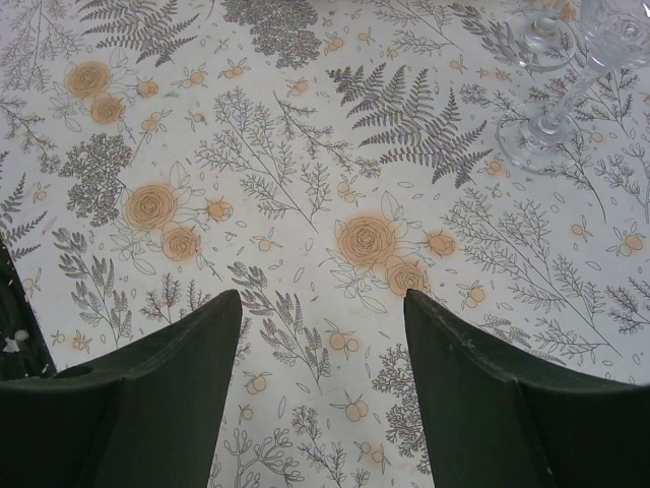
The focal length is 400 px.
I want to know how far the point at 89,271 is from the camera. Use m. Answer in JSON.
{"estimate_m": 0.297}
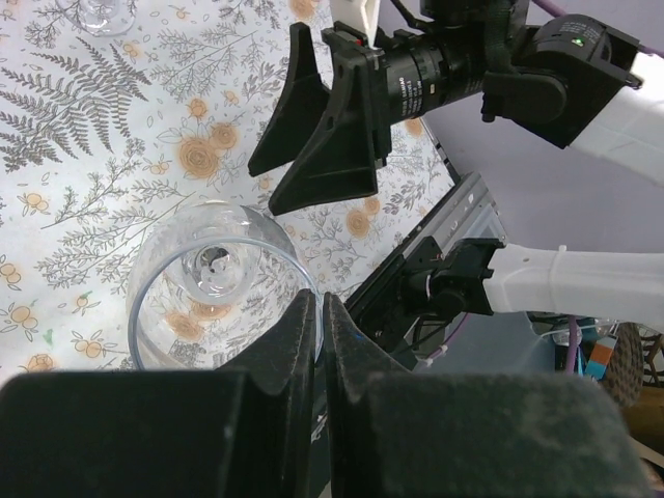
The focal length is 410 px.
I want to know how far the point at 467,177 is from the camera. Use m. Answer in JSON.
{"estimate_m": 0.714}
